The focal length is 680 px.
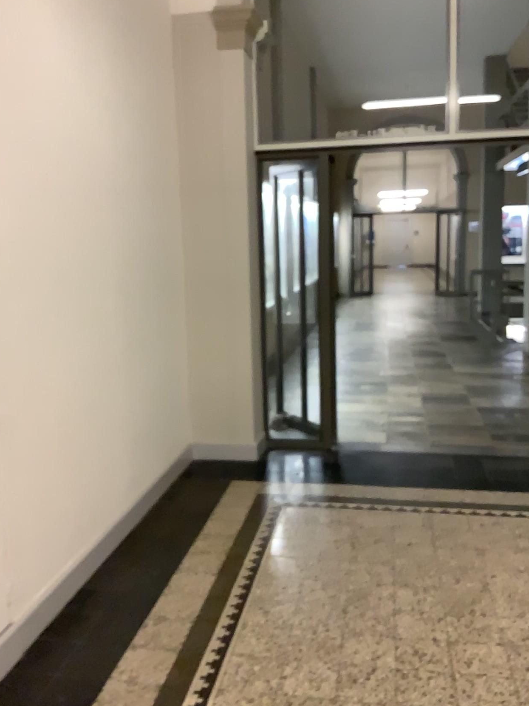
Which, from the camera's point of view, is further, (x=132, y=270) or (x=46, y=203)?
(x=132, y=270)

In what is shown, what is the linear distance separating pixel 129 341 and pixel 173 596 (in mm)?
1440

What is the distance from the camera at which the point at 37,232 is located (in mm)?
2748

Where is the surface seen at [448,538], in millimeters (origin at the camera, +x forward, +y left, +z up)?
(3502, -930, -938)

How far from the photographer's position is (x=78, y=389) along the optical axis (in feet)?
10.4

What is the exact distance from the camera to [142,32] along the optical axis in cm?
394

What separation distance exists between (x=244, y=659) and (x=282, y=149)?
10.9 ft

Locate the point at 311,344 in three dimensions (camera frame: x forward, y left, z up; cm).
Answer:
(497, -34, 6)

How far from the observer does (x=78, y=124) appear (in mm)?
3114

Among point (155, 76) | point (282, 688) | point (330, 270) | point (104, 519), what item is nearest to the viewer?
point (282, 688)

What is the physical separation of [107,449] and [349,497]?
146 cm

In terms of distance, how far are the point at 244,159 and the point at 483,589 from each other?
2933mm

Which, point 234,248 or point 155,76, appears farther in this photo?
point 234,248

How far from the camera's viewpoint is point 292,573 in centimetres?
318

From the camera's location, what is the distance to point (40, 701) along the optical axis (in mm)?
2372

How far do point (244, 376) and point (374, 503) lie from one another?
128 cm

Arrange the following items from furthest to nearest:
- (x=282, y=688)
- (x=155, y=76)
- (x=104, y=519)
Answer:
(x=155, y=76) → (x=104, y=519) → (x=282, y=688)

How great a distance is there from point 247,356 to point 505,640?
8.25 ft

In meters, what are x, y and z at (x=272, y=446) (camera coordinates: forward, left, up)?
(4.93, -0.06, -0.67)

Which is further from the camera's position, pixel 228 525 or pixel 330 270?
pixel 330 270

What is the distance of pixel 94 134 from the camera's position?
329cm

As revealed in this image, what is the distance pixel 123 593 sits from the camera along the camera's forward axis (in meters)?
3.05

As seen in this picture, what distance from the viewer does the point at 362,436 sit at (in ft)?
16.1
